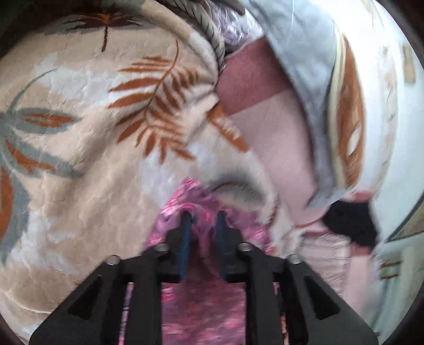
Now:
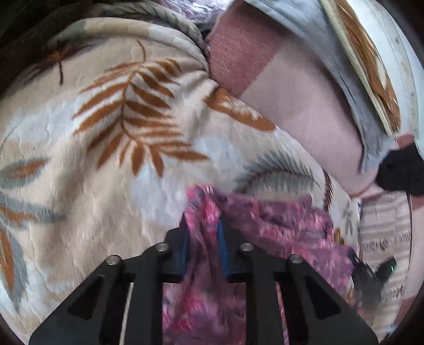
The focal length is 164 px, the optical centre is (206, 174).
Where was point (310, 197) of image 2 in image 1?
[258, 213]
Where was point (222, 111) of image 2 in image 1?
[216, 125]
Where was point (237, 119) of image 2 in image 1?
[223, 135]
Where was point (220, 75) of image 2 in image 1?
[223, 93]
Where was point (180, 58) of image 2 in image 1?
[201, 70]
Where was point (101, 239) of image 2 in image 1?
[108, 200]
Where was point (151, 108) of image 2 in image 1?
[168, 106]
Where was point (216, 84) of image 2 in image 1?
[217, 100]
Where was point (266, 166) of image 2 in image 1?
[234, 178]
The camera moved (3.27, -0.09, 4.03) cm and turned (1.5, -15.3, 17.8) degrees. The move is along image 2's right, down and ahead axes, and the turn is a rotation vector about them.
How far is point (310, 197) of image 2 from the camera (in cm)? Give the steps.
Match in image 1: (258, 213)
Lens distortion: too large to triangulate
Estimated depth ≈ 21.3 cm
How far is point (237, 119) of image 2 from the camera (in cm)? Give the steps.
Match in image 1: (223, 135)
Lens distortion: small
Corrected for the turn = (223, 135) rotated by (-1.5, 15.3, -17.8) degrees = (255, 127)
Disparity in x = 255 - 237 = 18 px
Pixels from centre = 255 - 206 = 49 px
Depth = (focal length × move right - pixels from centre × move ahead) / disparity = (164 × 3.27 - 49 × 4.03) / 18 = (536.28 - 197.47) / 18 = 338.81 / 18 = 18.8 cm
